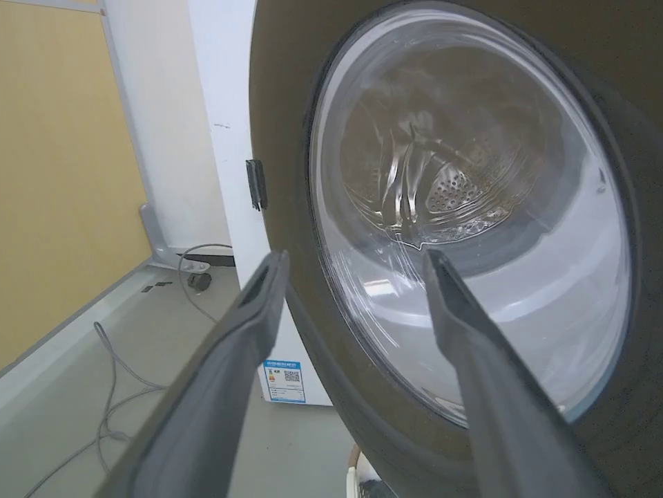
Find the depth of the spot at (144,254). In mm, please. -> 1091 millimetres
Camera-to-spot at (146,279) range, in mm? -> 1143 millimetres
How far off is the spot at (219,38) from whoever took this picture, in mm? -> 376 millimetres
